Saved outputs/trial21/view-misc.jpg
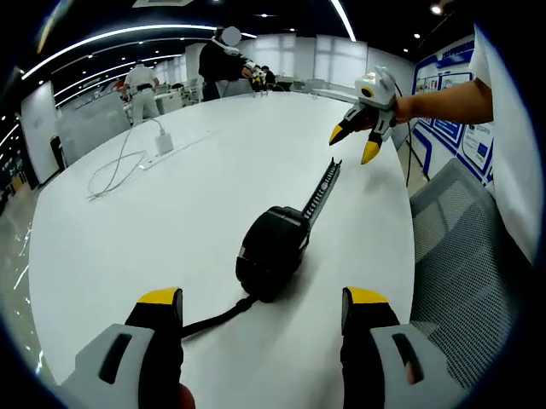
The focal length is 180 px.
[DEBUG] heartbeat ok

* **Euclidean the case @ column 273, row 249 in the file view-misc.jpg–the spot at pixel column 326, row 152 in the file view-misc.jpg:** 390 mm
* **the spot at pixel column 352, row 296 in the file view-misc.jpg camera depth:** 96 mm
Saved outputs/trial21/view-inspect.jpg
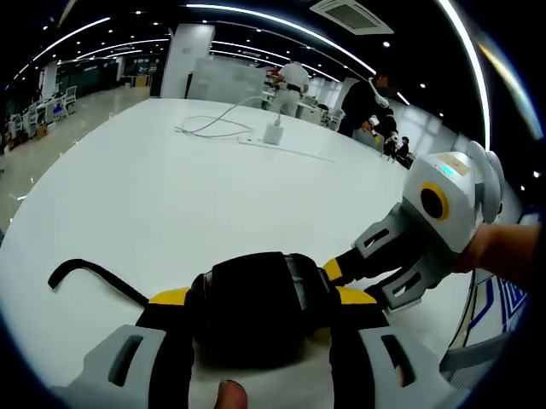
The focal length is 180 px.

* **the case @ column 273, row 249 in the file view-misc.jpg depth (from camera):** 133 mm
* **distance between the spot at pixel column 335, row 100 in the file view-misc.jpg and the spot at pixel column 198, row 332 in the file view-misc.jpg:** 1869 mm
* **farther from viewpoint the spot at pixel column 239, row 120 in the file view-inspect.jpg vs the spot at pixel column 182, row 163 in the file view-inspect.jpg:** the spot at pixel column 239, row 120 in the file view-inspect.jpg
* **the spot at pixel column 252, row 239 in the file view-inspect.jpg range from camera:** 201 mm
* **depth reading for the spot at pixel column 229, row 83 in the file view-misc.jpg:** 1205 mm
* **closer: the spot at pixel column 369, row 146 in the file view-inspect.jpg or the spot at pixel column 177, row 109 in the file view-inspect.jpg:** the spot at pixel column 177, row 109 in the file view-inspect.jpg
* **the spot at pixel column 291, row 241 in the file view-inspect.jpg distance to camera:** 215 mm
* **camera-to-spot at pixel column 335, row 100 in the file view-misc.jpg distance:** 1426 mm
